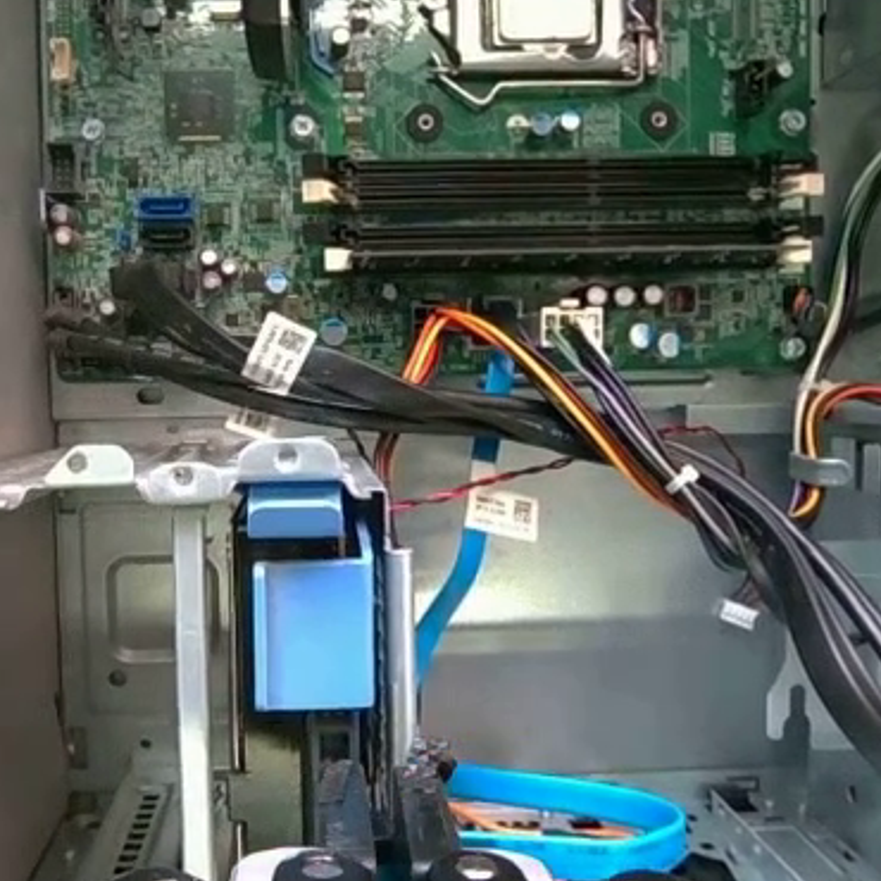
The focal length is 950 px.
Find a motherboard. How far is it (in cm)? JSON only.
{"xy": [363, 89], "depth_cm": 29.6}
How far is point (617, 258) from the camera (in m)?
0.29
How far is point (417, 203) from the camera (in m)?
0.29
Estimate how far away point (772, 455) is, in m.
0.31
